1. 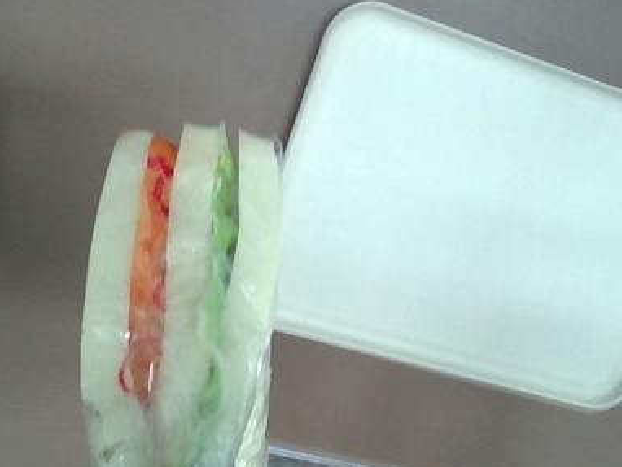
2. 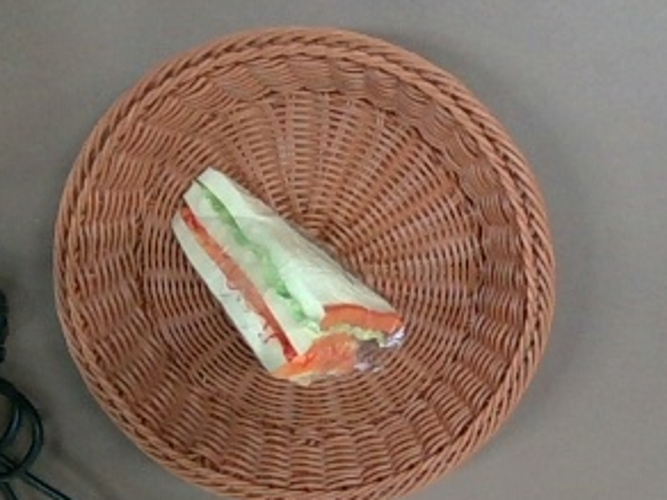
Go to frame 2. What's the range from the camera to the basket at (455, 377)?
0.550m or so.
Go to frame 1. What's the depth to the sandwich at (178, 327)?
Depth: 0.123m.
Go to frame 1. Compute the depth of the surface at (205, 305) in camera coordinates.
0.125m, roughly.
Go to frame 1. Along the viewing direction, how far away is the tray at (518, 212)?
Roughly 0.529m.
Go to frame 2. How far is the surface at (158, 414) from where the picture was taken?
The depth is 0.557m.
